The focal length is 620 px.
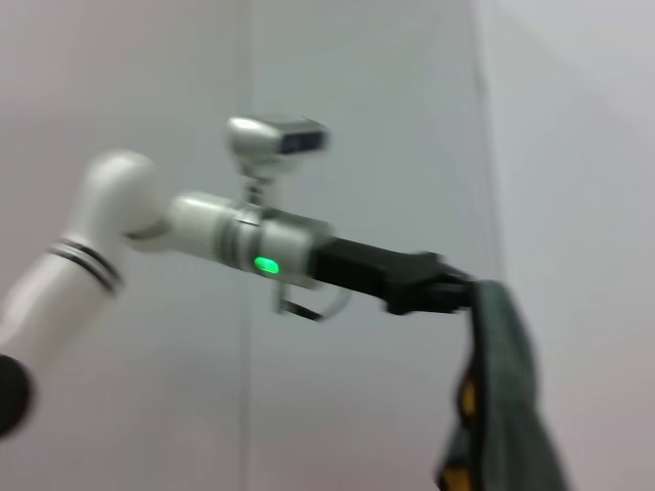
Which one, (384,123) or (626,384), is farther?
(384,123)

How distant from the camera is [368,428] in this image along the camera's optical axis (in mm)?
792

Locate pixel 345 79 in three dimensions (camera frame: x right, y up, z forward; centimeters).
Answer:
(1.6, 23.6, 86.9)

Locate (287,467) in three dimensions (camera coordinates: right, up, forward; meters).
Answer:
(-0.057, -0.267, 0.755)

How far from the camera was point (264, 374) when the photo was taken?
0.773 metres

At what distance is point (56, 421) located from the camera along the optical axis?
69.9 cm

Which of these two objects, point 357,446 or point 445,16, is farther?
point 445,16

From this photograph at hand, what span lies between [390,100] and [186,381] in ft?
1.543

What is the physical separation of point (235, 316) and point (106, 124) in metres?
0.286

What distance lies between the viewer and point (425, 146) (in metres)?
0.889

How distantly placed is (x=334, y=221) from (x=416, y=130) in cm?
18.4

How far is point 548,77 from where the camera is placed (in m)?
0.822

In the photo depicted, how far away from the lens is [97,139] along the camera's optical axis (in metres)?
0.768

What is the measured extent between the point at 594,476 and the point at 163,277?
57.2cm

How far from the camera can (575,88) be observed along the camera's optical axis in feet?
2.525

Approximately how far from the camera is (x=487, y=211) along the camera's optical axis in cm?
89.8

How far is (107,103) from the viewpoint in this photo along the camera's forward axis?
2.536 ft

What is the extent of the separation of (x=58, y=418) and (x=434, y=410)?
0.457 m

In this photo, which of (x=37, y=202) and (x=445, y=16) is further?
(x=445, y=16)

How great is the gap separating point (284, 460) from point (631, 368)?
0.417m

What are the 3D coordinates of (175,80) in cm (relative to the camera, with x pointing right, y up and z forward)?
(-20.4, 21.5, 80.0)
